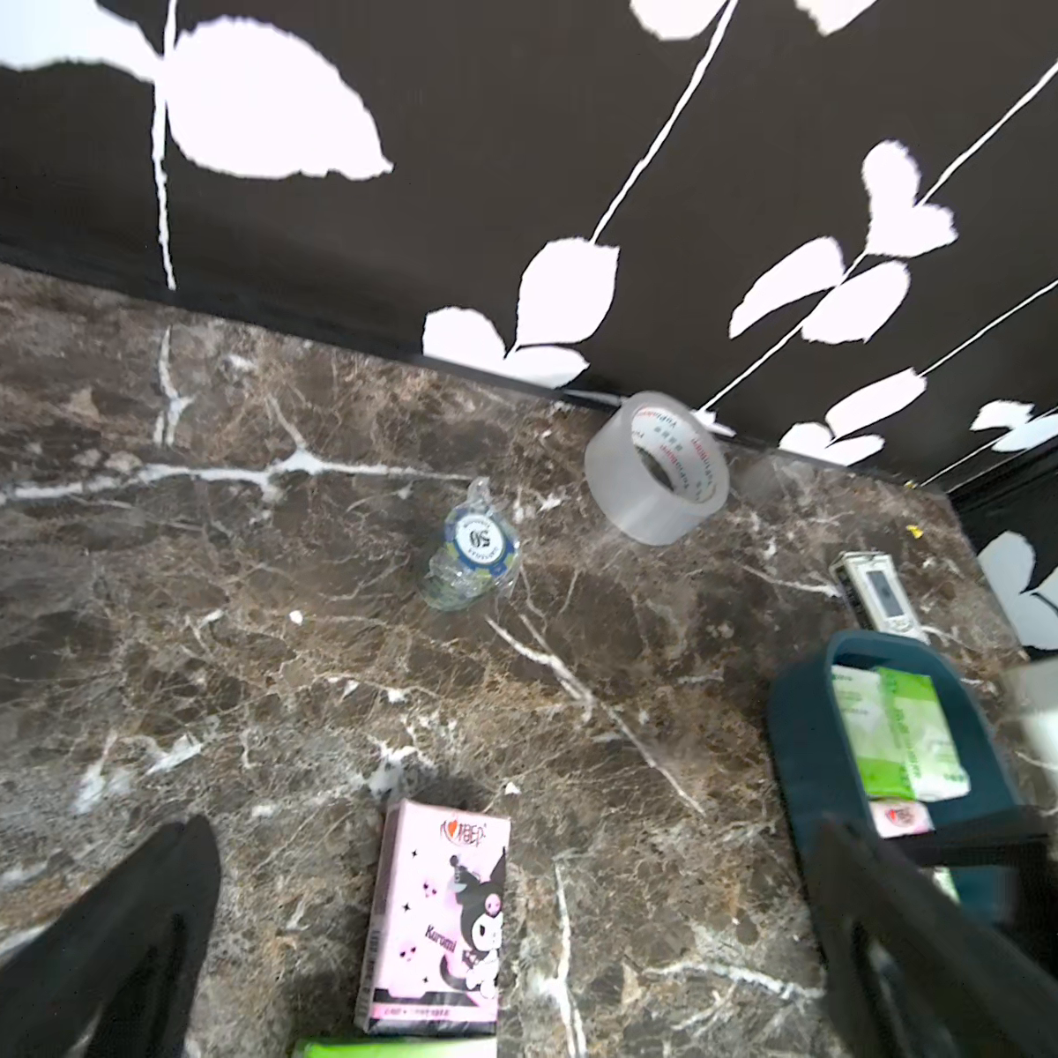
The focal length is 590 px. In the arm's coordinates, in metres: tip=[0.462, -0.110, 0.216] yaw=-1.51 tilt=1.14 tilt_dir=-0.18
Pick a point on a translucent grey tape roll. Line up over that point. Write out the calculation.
Translucent grey tape roll: at (654, 428)
Going straight down, the gripper lands at: (294, 916)
Gap right in the image: about 0.202 m
Gap up in the image: about 0.305 m
Image right, in the arm's axes = (cos(yaw), sin(yaw)) = (cos(-1.51), sin(-1.51)) = (0.061, -0.998)
Image up, in the arm's axes = (-sin(yaw), cos(yaw)) = (0.998, 0.061)
Move = gap right * image right + gap up * image up = 0.202 * (0.061, -0.998) + 0.305 * (0.998, 0.061) = (0.317, -0.183) m
Goal = tip + move = (0.462, -0.110) + (0.317, -0.183) = (0.779, -0.293) m
Distance to move = sqrt(0.317^2 + (-0.183)^2) = 0.366 m
Lined up to begin with (within 0.02 m)? 0.366 >= 0.02, so no
